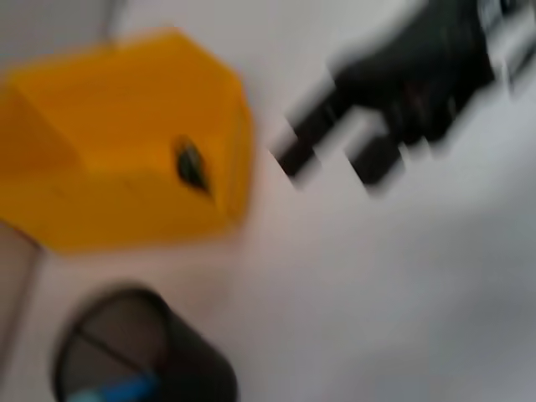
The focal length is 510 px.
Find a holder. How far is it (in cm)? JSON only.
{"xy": [143, 353], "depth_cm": 37.1}
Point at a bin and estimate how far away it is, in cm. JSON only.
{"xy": [110, 176], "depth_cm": 36.2}
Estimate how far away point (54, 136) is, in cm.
51.8
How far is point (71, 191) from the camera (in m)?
0.385
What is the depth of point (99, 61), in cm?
44.7
